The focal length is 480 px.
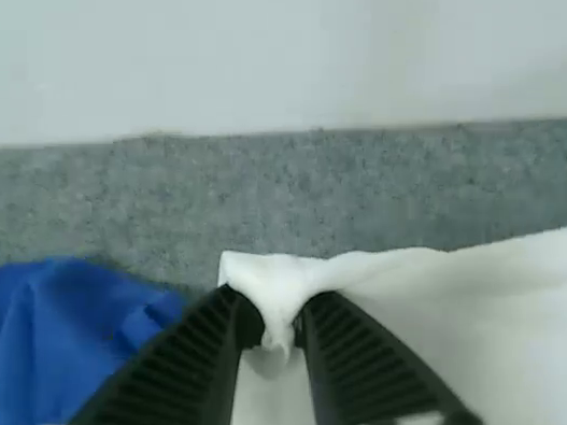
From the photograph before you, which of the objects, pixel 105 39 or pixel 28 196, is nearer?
pixel 105 39

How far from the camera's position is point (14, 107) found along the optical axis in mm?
312

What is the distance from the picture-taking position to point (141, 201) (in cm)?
30.1

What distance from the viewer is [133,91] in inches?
12.06

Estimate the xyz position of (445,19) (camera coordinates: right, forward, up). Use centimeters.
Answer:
(9.0, 26.5, 10.7)

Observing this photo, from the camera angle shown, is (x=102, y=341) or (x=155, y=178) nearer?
(x=102, y=341)

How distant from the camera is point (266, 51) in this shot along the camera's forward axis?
28.2 centimetres

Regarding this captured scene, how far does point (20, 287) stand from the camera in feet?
0.710

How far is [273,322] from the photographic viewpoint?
0.393 feet

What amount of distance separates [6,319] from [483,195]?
254 mm

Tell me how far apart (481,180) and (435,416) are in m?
0.242

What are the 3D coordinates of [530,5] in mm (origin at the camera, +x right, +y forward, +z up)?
(134, 258, 112)

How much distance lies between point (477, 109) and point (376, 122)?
0.218 feet

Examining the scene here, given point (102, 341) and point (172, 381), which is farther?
point (102, 341)

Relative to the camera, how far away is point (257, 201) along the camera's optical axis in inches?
11.63

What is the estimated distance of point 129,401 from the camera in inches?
3.35

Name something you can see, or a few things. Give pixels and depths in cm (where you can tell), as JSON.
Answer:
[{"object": "white shirt", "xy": [475, 299]}, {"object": "blue shirt", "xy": [44, 342], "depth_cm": 19.5}]

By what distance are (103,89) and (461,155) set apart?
228 mm
